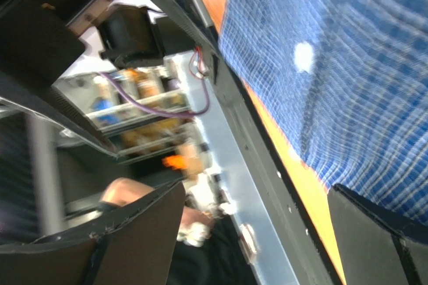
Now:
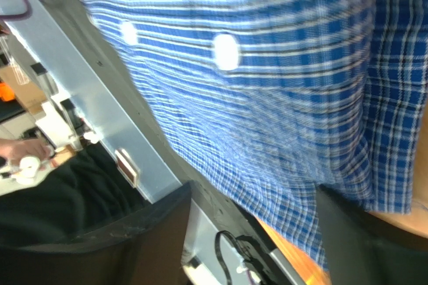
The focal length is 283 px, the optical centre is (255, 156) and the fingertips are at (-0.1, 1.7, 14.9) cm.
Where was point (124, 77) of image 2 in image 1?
[262, 160]
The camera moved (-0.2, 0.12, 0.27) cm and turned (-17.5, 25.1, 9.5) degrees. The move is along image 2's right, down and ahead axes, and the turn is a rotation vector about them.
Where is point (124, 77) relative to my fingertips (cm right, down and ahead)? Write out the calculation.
Match in image 1: (262, 160)
Lens distortion: small
Corrected for the turn = (262, 160) rotated by (17.5, -25.1, -9.5) degrees = (120, 76)
Shift in x = 120 - 124 = -4 px, too small to triangulate
Estimated depth ≈ 32.6 cm
Right of the camera = (x - centre x) × depth / focal length = (124 - 255) × 32.6 / 283 = -15.1 cm
Down from the camera = (y - centre y) × depth / focal length = (77 - 156) × 32.6 / 283 = -9.1 cm
From the fingertips = (right, down, depth) - fingertips = (-15.1, -9.1, 32.6) - (-0.1, 1.7, 14.9) = (-15.0, -10.8, 17.7) cm
Between the fingers? no
